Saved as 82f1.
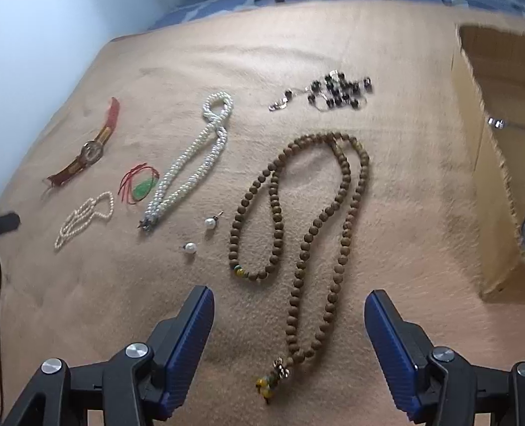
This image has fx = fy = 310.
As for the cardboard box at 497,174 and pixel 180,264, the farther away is pixel 180,264.
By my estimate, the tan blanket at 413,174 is 21 centimetres from the camera.
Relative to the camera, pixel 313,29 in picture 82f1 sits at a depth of 38 centimetres.
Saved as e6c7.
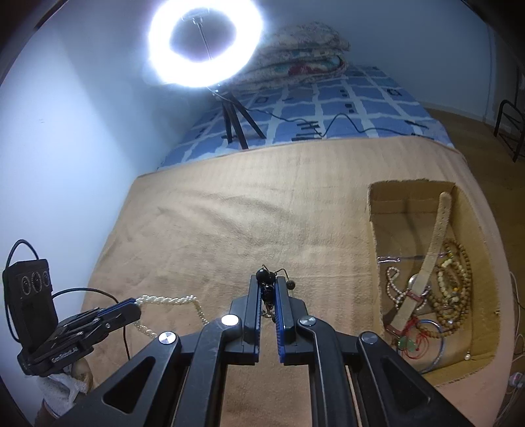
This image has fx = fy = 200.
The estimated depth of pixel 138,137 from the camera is 58 centimetres.
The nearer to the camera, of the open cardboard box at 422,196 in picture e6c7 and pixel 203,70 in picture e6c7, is the open cardboard box at 422,196 in picture e6c7.
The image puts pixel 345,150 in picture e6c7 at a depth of 39 centimetres.
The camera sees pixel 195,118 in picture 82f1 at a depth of 33 centimetres.
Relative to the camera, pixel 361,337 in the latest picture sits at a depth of 7 centimetres.
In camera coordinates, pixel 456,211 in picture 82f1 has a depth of 19 centimetres.
